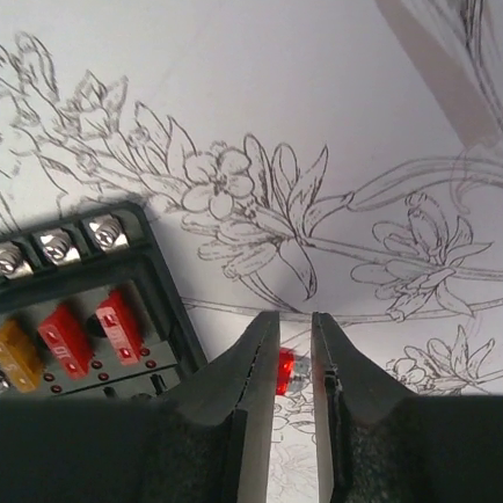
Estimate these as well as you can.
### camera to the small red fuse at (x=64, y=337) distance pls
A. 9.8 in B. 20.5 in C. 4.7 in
C

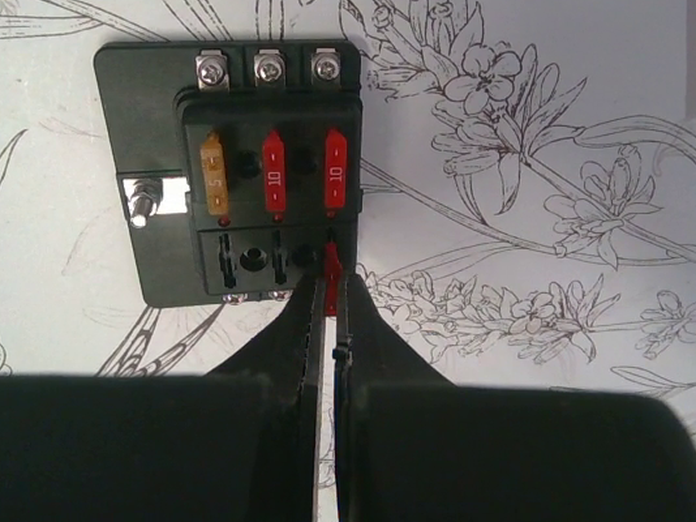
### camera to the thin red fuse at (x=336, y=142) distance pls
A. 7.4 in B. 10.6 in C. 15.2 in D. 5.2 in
D

